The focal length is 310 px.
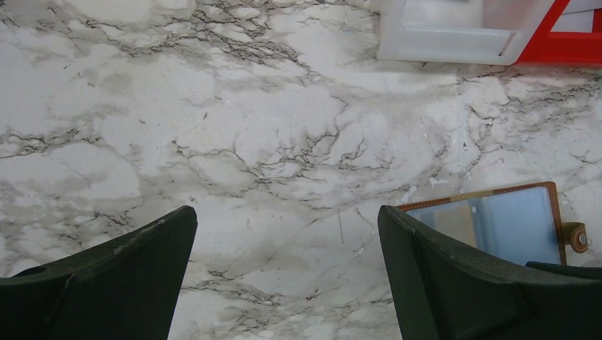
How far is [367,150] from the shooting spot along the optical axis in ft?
0.946

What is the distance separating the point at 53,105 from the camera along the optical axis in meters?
0.273

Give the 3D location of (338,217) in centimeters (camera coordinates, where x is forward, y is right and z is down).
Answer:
(28.6, 3.4, 4.3)

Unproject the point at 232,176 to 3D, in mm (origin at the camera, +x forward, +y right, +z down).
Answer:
(281, -61, 6)

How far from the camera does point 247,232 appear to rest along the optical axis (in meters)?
0.281

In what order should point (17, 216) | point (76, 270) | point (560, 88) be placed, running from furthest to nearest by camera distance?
point (560, 88)
point (17, 216)
point (76, 270)

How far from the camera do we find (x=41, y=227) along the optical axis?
0.889ft

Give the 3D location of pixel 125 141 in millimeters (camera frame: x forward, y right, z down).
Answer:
(276, -154, -25)

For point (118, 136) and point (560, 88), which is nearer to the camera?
point (118, 136)

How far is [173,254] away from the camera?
0.121 meters

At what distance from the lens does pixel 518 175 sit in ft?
0.973

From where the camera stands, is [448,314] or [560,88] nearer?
[448,314]

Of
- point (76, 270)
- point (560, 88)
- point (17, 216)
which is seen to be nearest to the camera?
point (76, 270)

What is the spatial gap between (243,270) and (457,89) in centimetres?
25.9

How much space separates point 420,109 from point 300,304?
0.694 feet

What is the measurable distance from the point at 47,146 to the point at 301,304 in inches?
10.31

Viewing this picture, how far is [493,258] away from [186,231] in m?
0.115

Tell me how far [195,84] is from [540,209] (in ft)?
1.104

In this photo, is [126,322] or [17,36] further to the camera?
[17,36]

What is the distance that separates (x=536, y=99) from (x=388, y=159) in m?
0.158

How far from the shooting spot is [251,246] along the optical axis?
28.1 centimetres

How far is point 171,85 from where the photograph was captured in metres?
0.279

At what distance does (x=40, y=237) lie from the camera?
0.271 meters
